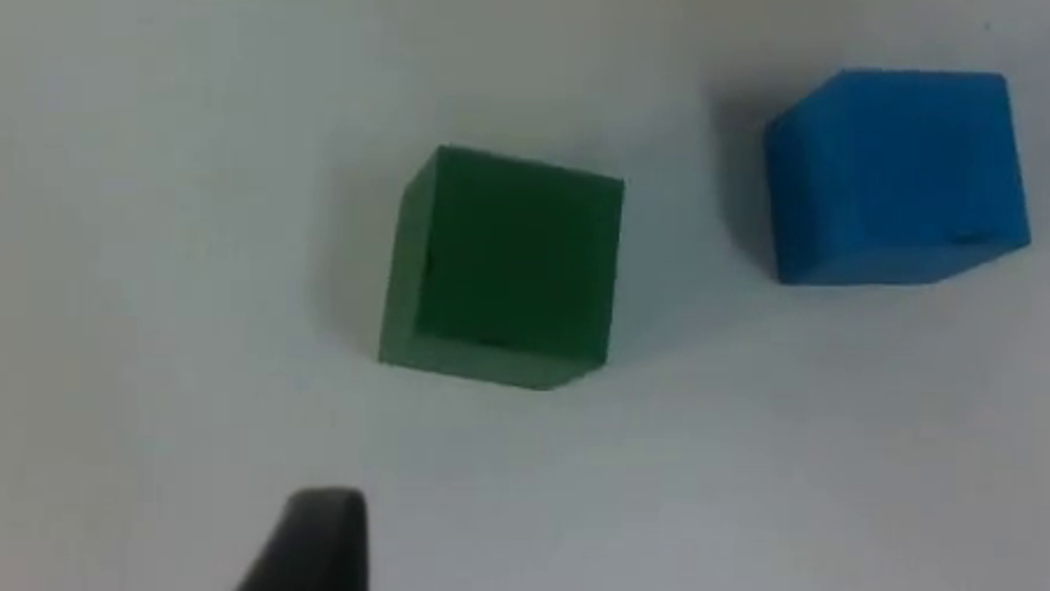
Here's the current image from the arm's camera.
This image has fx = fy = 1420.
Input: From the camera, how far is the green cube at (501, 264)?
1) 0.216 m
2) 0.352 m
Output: 2
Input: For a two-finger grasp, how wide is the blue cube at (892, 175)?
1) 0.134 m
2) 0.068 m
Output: 2
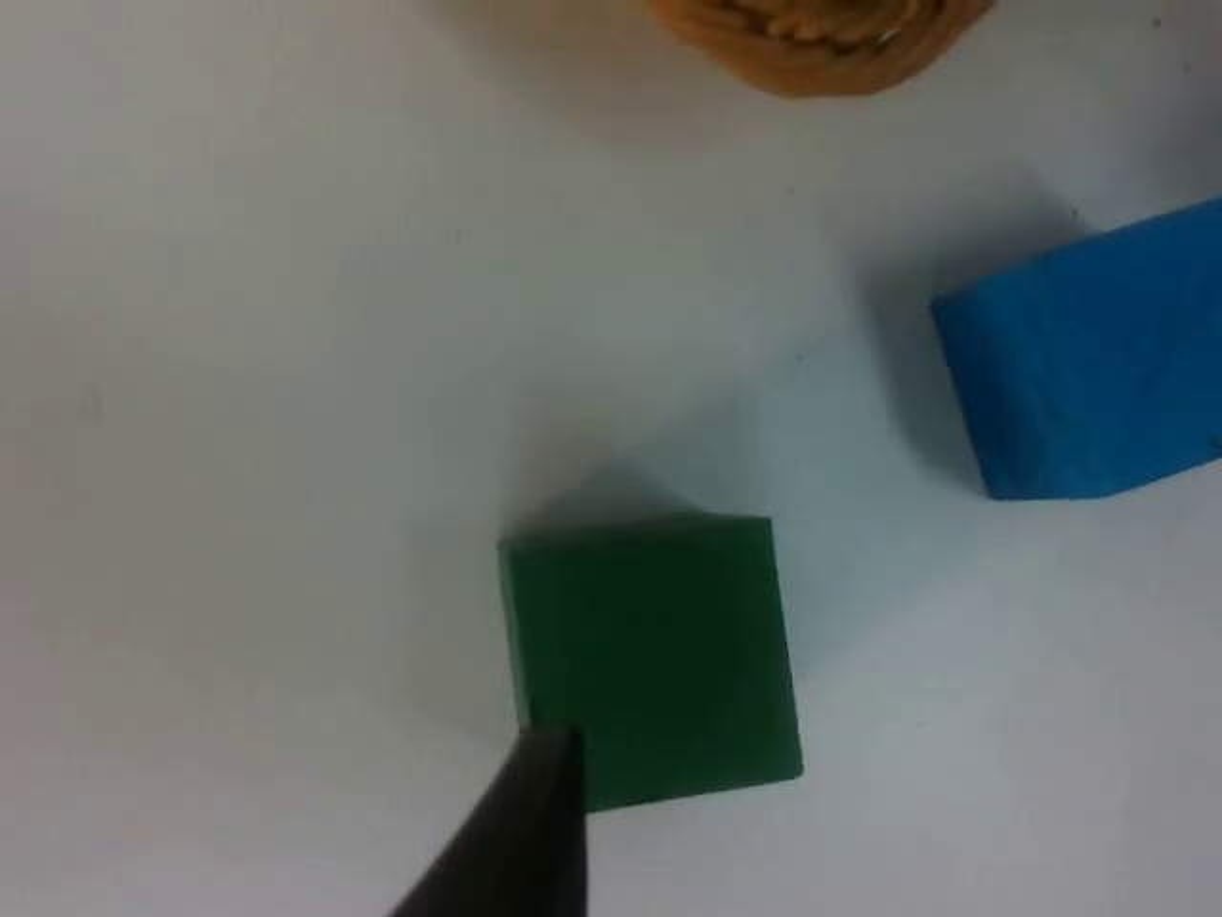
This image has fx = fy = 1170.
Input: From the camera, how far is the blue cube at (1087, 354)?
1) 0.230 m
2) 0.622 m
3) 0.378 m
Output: 1
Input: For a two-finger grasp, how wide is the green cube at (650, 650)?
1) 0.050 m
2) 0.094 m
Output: 1
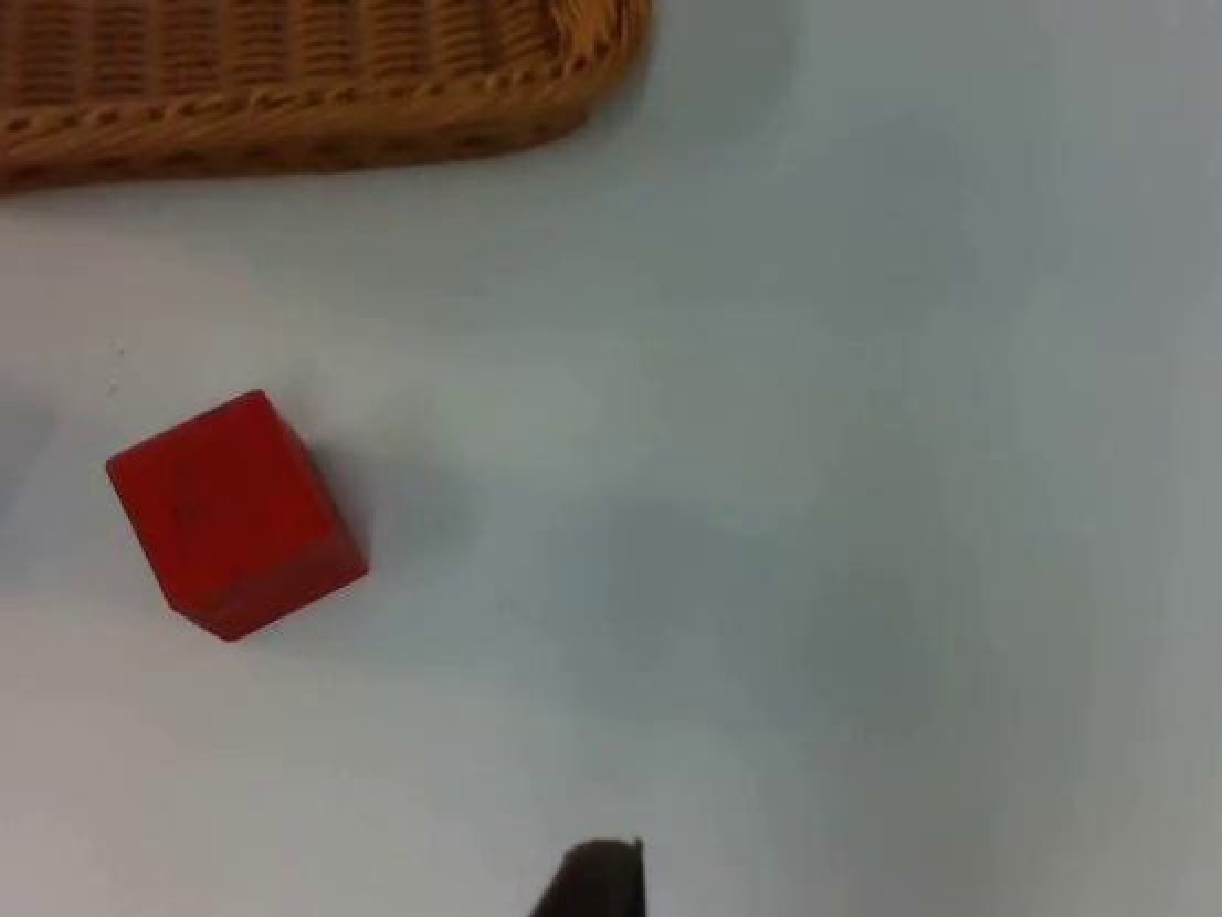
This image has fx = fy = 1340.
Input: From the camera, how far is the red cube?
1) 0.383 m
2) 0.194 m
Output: 1
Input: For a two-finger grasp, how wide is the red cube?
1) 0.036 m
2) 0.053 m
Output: 2
